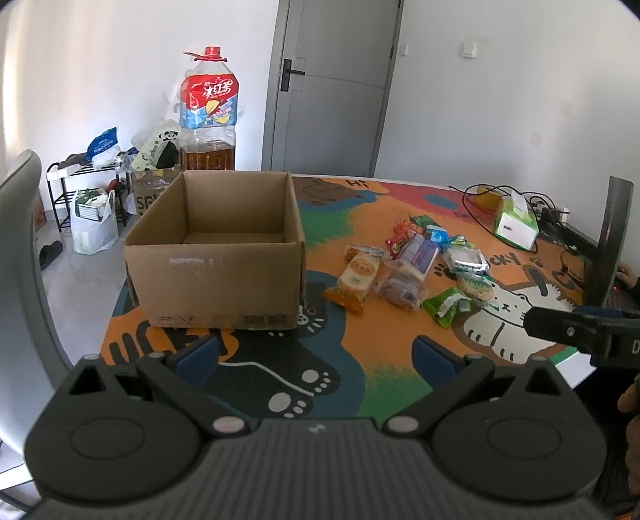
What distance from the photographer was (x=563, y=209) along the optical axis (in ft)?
2.332

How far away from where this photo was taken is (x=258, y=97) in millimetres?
1739

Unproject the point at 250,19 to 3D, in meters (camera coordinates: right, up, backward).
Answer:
(-0.429, 1.601, -1.390)

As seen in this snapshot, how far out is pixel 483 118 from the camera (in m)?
1.114

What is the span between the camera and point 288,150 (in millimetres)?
2020

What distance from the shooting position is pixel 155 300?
0.798 feet

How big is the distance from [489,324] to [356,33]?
211.7 centimetres

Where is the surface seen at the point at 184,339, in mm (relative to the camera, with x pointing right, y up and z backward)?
(-131, -71, -269)

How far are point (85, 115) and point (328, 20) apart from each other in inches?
71.15

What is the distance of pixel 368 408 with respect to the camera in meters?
0.235

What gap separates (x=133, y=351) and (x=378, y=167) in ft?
7.292

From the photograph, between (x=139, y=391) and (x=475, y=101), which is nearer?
(x=139, y=391)

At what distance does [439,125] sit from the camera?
144.5cm

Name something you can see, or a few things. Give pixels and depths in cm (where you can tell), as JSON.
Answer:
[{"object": "orange cracker pack", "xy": [356, 280], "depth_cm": 34.4}, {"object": "dark screen", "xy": [612, 240]}, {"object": "large iced-tea bottle", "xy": [208, 120], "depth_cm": 47.6}, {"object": "colourful cat-print table mat", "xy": [320, 376], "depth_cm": 25.9}, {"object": "grey chair", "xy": [20, 256]}]

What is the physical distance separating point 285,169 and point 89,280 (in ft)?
4.997

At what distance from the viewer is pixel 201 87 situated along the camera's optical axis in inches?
17.11

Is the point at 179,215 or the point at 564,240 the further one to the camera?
the point at 564,240

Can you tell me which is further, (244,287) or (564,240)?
(564,240)
